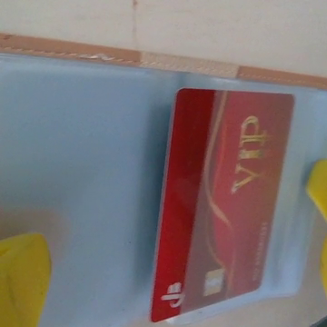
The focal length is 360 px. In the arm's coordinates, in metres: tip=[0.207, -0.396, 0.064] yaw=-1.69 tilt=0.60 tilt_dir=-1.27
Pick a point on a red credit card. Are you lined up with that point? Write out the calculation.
Red credit card: pixel (223, 200)
Spot straight below the gripper: (127, 198)
Gap right in the picture ≈ 0.032 m
Gap up in the picture ≈ -0.004 m
Picture right, in the arm's axes = (cos(yaw), sin(yaw)) = (cos(-1.69), sin(-1.69)) = (-0.119, -0.993)
Picture up, in the arm's axes = (-sin(yaw), cos(yaw)) = (0.993, -0.119)
Move = gap right * picture right + gap up * picture up = 0.032 * (-0.119, -0.993) + (-0.004) * (0.993, -0.119) = (-0.008, -0.031) m
New position = tip + move = (0.207, -0.396) + (-0.008, -0.031) = (0.199, -0.427) m
Length of the move = sqrt((-0.008)^2 + (-0.031)^2) = 0.032 m
Lined up (within 0.02 m)? 0.032 >= 0.02, so no
